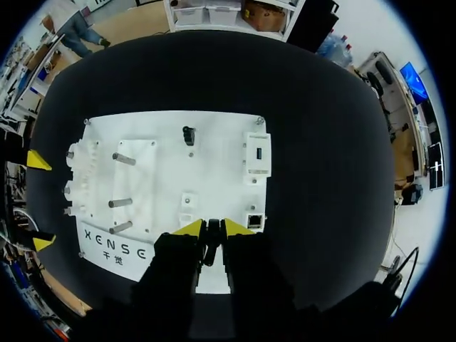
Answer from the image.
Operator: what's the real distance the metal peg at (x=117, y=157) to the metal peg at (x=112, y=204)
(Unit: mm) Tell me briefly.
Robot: Around 49 mm.
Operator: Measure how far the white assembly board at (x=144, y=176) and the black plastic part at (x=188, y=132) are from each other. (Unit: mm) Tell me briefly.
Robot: 81 mm
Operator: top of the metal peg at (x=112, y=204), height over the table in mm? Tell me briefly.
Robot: It reaches 51 mm.
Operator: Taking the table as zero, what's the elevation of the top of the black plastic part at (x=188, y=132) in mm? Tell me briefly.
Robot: Its top is 49 mm up.
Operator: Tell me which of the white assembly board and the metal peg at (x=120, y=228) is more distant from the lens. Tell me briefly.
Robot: The white assembly board is the more distant one.
